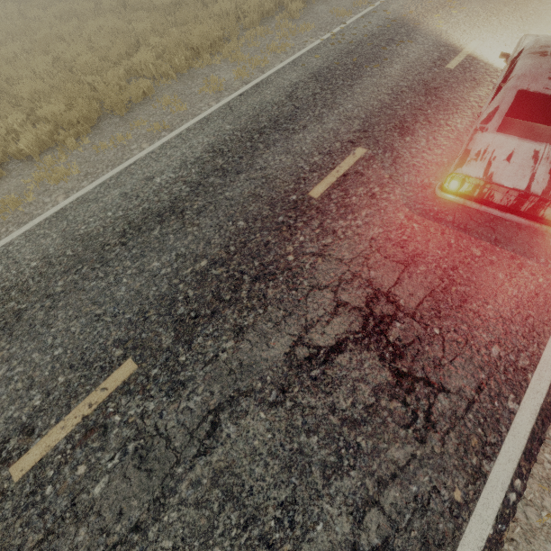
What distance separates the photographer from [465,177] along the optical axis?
11.7 feet

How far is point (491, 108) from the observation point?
3.84 m

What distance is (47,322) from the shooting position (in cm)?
390

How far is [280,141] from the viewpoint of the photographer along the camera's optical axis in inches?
219

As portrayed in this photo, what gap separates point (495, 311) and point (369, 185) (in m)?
2.55

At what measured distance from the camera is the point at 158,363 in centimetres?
344

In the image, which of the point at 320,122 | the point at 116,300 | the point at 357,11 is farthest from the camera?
the point at 357,11

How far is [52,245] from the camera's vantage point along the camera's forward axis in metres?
4.73

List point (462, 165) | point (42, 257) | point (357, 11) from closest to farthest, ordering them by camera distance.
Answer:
1. point (462, 165)
2. point (42, 257)
3. point (357, 11)

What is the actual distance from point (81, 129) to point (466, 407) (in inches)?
348

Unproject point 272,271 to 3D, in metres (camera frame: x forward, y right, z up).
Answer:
(3.99, -0.04, 0.05)

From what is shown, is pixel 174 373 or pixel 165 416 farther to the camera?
pixel 174 373

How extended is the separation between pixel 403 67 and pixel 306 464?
8111 mm

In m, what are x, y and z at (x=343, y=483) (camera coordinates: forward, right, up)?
(2.72, 0.65, -1.98)

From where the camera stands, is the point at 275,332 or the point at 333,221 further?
the point at 333,221

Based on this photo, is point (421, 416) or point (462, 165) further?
point (462, 165)

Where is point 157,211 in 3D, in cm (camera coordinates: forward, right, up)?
(488, -199, 108)

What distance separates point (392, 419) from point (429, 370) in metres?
0.70

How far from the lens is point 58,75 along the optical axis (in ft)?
28.6

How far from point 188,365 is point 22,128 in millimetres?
7268

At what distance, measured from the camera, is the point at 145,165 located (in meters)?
5.69

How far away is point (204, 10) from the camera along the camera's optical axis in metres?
9.79

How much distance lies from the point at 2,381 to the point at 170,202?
3.29 meters
